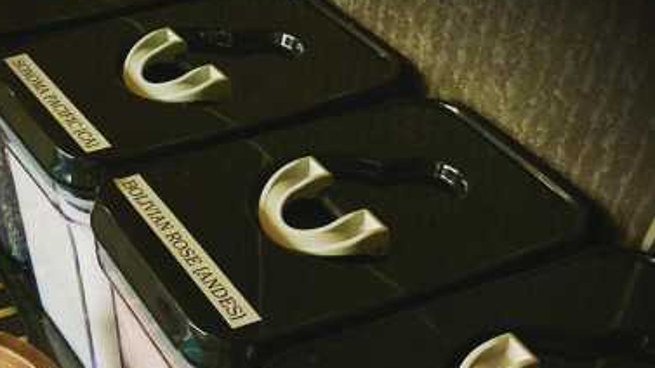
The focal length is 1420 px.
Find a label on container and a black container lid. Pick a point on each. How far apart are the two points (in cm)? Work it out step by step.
Label on container: at (188, 252), depth: about 53.7 cm
Black container lid: at (336, 285), depth: about 52.3 cm
Gap in the image plane: about 5.6 cm
Depth gap = 53.7 - 52.3 = 1.4 cm
Distance = sqrt(gap in the image plane^2 + depth gap^2) = sqrt(5.6^2 + 1.4^2) = 5.8 cm
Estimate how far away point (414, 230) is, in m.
0.550
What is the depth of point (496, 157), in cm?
58.8
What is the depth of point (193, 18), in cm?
67.1
